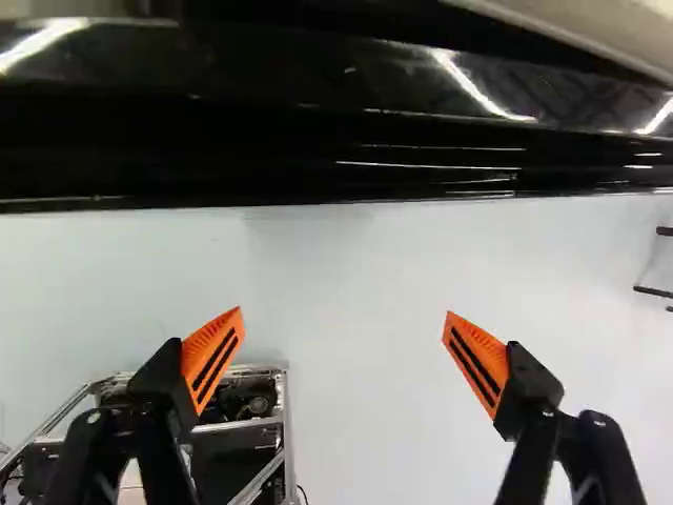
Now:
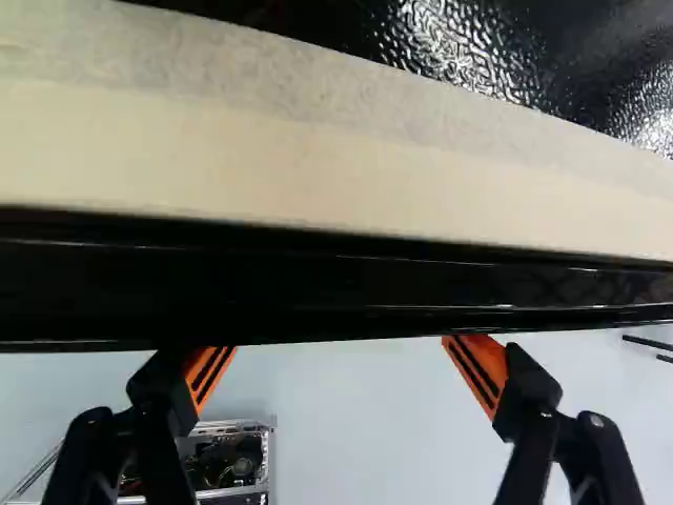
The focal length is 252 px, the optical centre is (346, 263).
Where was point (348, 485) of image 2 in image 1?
[358, 424]
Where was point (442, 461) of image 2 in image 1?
[447, 403]
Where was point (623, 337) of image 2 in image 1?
[633, 287]
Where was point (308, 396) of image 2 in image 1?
[318, 343]
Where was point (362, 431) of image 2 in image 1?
[370, 376]
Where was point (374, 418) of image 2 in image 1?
[382, 363]
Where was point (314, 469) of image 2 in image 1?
[326, 409]
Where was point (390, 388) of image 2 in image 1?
[398, 336]
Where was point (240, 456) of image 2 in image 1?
[256, 395]
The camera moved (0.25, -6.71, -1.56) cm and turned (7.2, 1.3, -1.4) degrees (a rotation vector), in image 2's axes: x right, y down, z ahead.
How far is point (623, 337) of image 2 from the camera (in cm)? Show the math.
Match in image 1: (633, 287)
Lens distortion: too large to triangulate
Estimated depth ≈ 135.2 cm
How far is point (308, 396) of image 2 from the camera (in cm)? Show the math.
Match in image 1: (318, 343)
Lens distortion: small
Corrected for the turn = (318, 343) rotated by (-7.2, -1.3, 1.4) degrees = (308, 379)
Disparity in y = 379 − 396 = -17 px
Pixels from centre = 379 − 263 = 116 px
Depth = (focal length × move down − pixels from centre × move ahead) / disparity = (252 × (-6.71) − 116 × (-1.56)) / (-17) = (-1690.92 − (-180.96)) / (-17) = -1509.96 / (-17) = 88.8 cm
